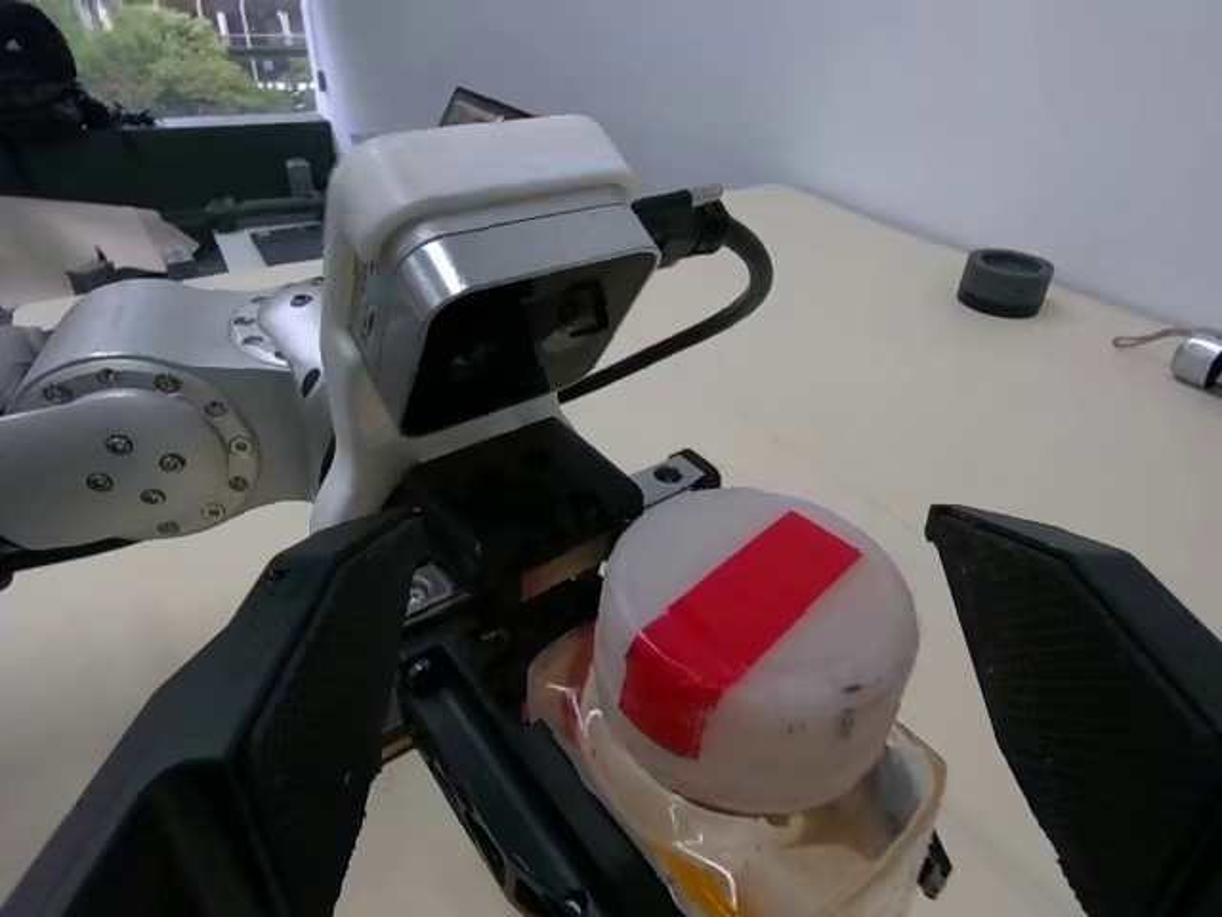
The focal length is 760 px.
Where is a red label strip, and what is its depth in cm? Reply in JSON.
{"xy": [707, 640], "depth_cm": 8.3}
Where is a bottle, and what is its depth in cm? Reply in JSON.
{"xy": [722, 707], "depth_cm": 7.9}
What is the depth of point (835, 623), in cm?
8.5
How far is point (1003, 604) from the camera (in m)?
0.086
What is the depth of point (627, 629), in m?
0.086
